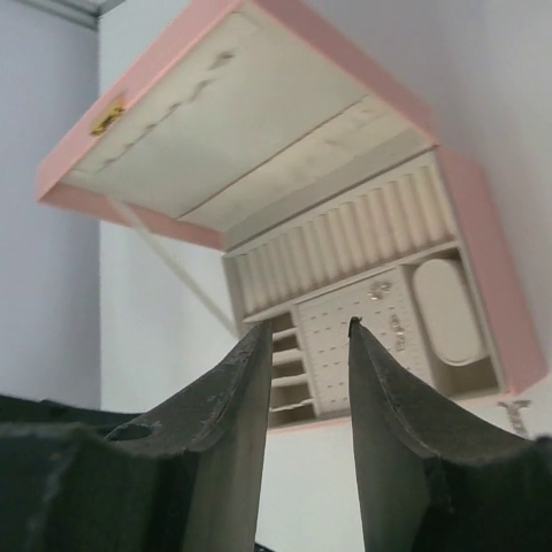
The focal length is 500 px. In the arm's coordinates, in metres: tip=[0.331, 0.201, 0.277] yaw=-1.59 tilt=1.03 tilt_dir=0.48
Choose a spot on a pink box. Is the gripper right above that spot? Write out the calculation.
Pink box: at (258, 140)
Spot straight below the gripper: (545, 287)
Error right in the image ≈ -0.152 m
Error up in the image ≈ 0.102 m
Image right, in the arm's axes = (cos(yaw), sin(yaw)) = (cos(-1.59), sin(-1.59)) = (-0.019, -1.000)
Image up, in the arm's axes = (-sin(yaw), cos(yaw)) = (1.000, -0.019)
Move = error right × image right + error up × image up = -0.152 × (-0.019, -1.000) + 0.102 × (1.000, -0.019) = (0.105, 0.150) m
New position = tip + move = (0.331, 0.201) + (0.105, 0.150) = (0.436, 0.351) m
Length of the move = √(0.105² + 0.150²) = 0.183 m
Lined up (within 0.02 m)? 0.183 ≥ 0.02, so no
